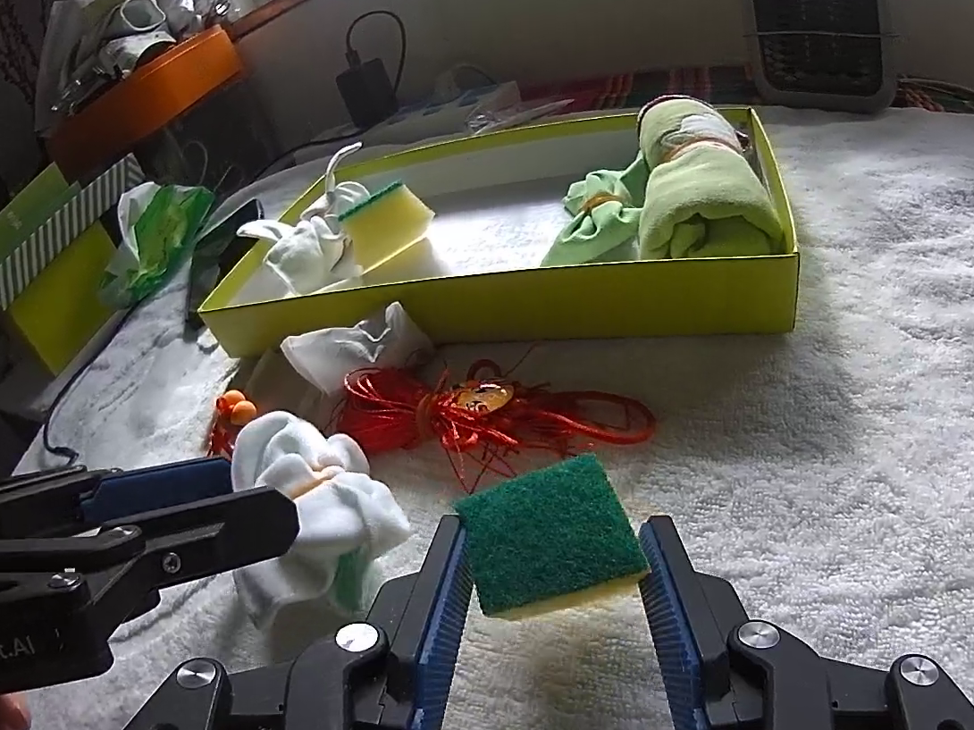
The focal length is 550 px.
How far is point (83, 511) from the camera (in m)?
0.125
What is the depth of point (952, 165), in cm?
23.0
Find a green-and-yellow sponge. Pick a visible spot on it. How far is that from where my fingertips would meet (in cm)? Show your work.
Where the fingertips would meet: pixel (554, 545), depth ≈ 12.9 cm
Green-and-yellow sponge: pixel (546, 545), depth ≈ 10.5 cm
Ahead = object depth − fingertip depth = 10.5 − 12.9 = -2.4 cm
Right of the fingertips ≈ -0.2 cm
Down from the fingertips ≈ -0.7 cm
Straight-line distance = √(ahead² + right² + down²) = √((-2.4)² + (-0.2)² + (-0.7)²) = 2.5 cm
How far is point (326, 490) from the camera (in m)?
0.140
